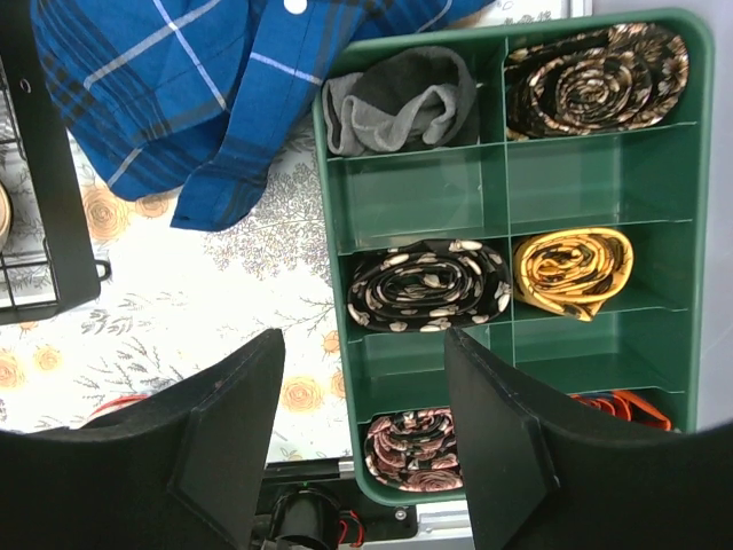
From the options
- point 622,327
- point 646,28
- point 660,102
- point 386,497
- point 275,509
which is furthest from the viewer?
point 275,509

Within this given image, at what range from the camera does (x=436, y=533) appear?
420 mm

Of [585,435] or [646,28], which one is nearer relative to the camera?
[585,435]

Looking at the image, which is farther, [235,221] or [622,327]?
[622,327]

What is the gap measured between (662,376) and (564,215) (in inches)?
5.44

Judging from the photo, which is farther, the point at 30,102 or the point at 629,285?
the point at 629,285

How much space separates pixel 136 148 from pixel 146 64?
6.9cm

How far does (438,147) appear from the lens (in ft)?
0.970

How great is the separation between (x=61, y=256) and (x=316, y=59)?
220 millimetres

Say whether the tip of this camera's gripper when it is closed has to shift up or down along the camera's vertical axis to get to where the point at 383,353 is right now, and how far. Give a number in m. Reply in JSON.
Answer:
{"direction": "down", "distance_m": 0.043}

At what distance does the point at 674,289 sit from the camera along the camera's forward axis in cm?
30.3

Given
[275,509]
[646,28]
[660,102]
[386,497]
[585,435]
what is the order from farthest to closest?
1. [275,509]
2. [386,497]
3. [660,102]
4. [646,28]
5. [585,435]

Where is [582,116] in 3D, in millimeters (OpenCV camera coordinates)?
(145, -110, 301)

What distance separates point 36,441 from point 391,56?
0.908ft

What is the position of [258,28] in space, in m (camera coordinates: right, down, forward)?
(-0.058, -0.135, 0.239)

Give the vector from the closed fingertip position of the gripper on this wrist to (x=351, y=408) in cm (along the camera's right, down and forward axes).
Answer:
(-0.9, 6.7, 15.3)

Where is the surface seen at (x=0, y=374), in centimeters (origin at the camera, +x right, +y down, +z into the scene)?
(-31.9, 8.2, 38.7)

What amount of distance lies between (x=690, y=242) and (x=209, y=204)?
30.5 centimetres

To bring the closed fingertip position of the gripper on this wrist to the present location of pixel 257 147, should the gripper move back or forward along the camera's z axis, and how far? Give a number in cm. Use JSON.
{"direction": "forward", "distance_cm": 9.8}

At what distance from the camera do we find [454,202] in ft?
1.163

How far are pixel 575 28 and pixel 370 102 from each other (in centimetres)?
12.6

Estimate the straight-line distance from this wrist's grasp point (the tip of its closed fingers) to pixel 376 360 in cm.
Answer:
23.9

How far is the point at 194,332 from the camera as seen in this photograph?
38.0 centimetres

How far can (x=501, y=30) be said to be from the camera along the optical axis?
25.3 cm

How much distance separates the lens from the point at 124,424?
0.229 ft

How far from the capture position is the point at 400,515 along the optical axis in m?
0.412

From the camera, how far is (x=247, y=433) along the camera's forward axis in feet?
0.342
